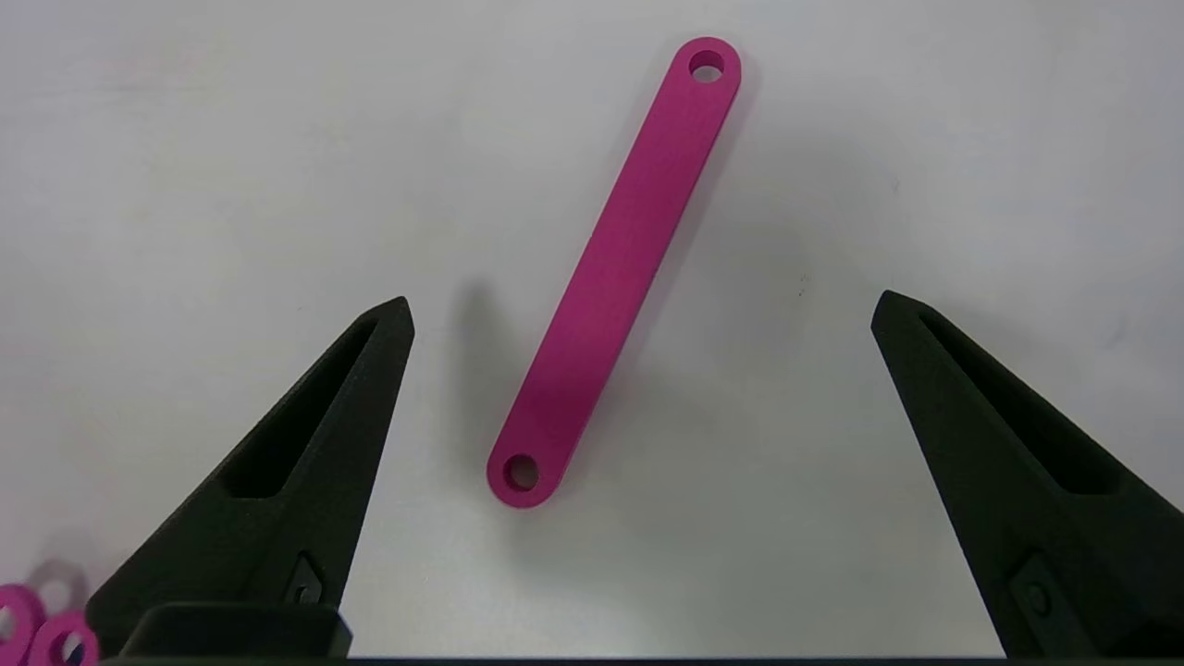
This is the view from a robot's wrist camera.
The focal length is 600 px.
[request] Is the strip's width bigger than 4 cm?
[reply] No.
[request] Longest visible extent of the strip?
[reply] Around 13.0 cm.
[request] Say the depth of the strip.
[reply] Around 14.9 cm.
